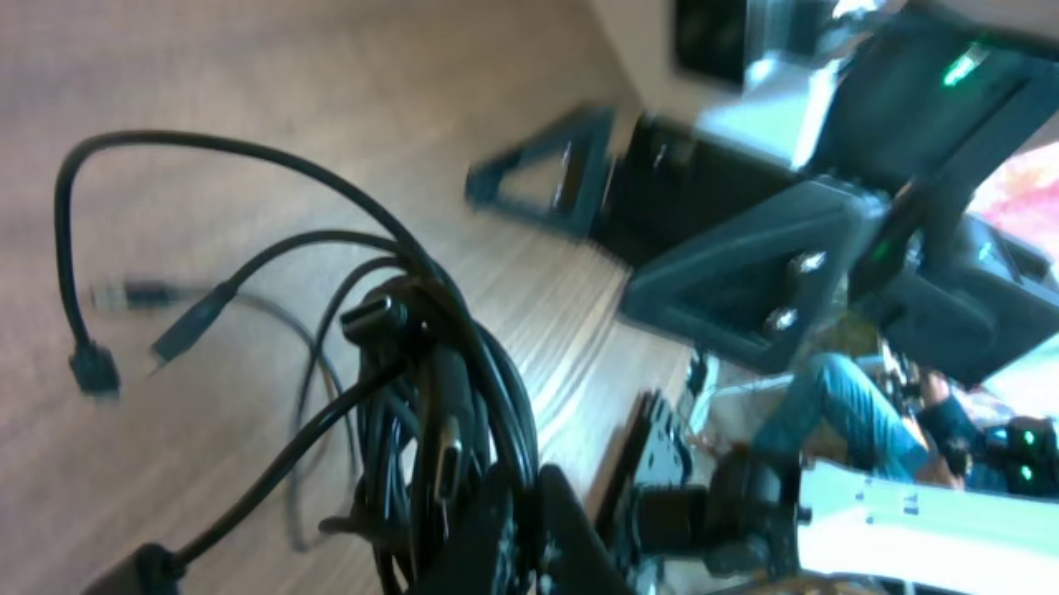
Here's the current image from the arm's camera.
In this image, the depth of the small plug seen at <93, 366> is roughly 24.0 centimeters.
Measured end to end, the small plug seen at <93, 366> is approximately 2.4 centimeters.
